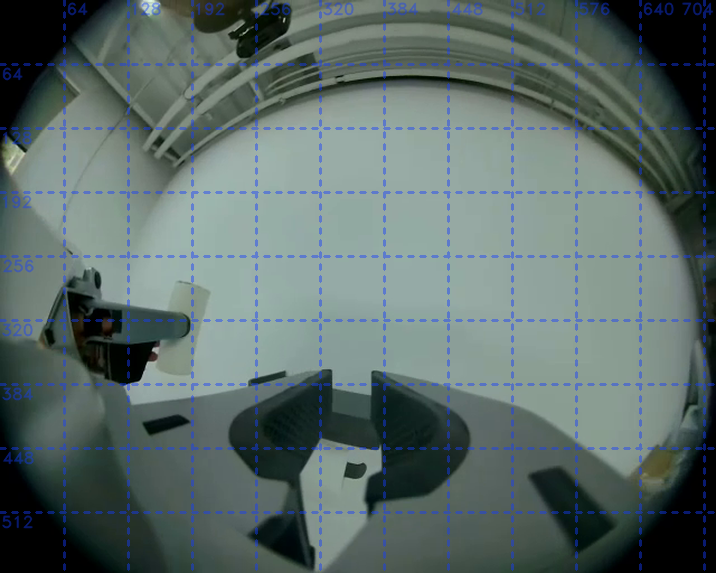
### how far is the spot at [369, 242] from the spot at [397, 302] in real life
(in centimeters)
The 3D distance between the spot at [397, 302] and the spot at [369, 242] comes to 11.8 cm.

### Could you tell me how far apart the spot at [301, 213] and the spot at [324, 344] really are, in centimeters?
The real-world distance between the spot at [301, 213] and the spot at [324, 344] is approximately 28.2 cm.

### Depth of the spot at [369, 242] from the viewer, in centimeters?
The distance between the lens and the spot at [369, 242] is 29.4 cm.

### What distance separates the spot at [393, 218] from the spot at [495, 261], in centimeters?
The spot at [393, 218] and the spot at [495, 261] are 19.7 cm apart.

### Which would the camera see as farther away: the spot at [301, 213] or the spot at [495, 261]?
Between the spot at [301, 213] and the spot at [495, 261], the one lying at greater depth is the spot at [301, 213].

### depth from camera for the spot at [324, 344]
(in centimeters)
From the lens, the spot at [324, 344] is about 25.7 cm away.

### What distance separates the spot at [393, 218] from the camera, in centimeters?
The estimated depth of the spot at [393, 218] from the camera is 30.0 cm.

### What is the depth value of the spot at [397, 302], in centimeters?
Seen from the camera, the spot at [397, 302] lies at a depth of 25.4 cm.

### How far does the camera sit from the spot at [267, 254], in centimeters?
The z-distance from the camera to the spot at [267, 254] is 33.4 cm.

